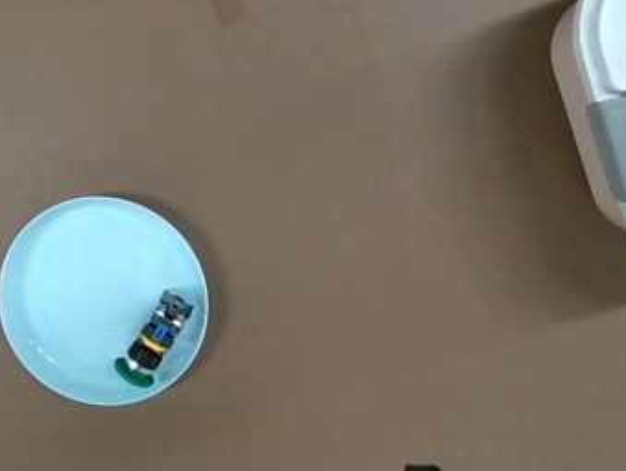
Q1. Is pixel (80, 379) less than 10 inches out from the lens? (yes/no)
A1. no

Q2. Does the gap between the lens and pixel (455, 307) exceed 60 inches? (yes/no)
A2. no

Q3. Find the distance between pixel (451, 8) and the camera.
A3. approx. 22.9 inches

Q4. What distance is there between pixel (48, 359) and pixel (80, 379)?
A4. approx. 1.3 inches

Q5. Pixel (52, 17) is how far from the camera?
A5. approx. 22.7 inches

